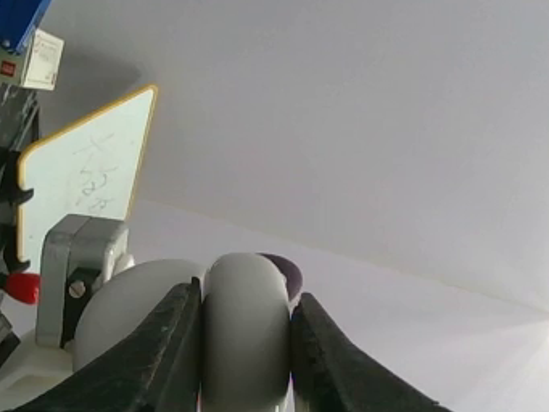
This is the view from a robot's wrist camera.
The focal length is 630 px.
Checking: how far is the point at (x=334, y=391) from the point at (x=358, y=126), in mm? approximately 734 mm
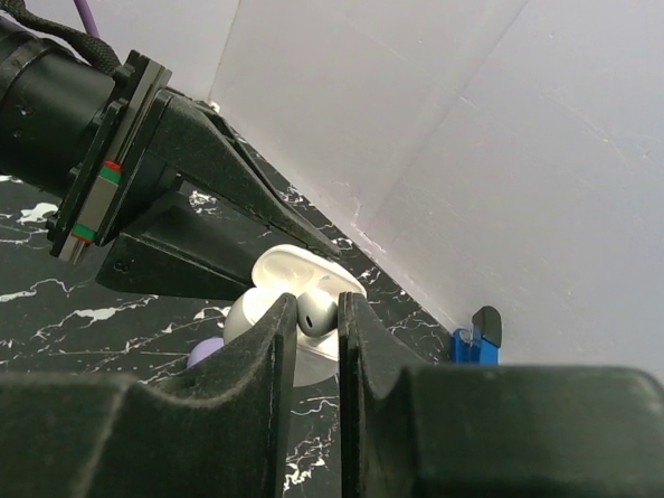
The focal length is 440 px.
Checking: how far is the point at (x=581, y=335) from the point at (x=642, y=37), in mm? approximately 318 mm
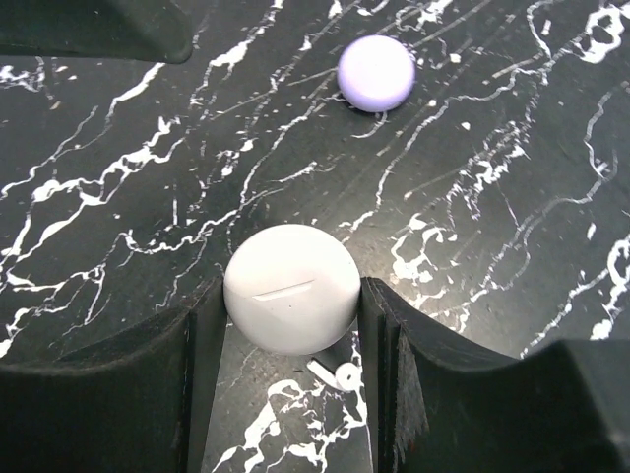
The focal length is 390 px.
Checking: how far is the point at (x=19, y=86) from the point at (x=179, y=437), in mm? approximately 312 mm
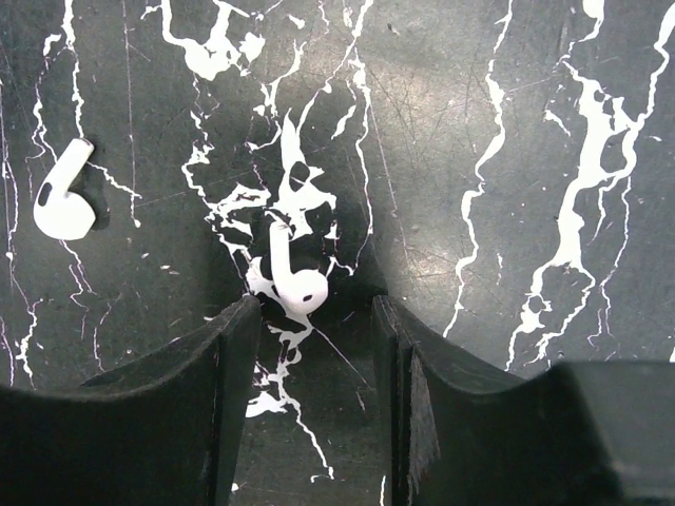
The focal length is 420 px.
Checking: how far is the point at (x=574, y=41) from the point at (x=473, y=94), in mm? approximately 34 mm
